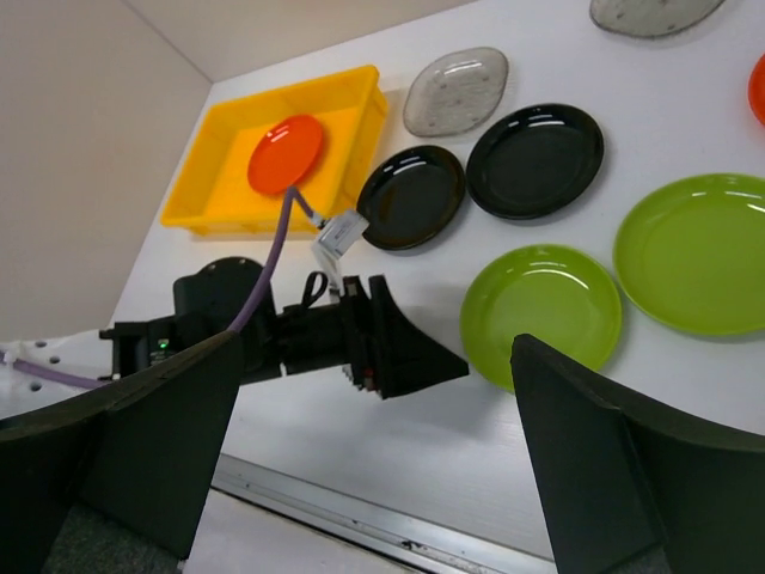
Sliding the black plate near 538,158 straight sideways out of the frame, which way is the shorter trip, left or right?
right
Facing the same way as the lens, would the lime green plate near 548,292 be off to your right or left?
right
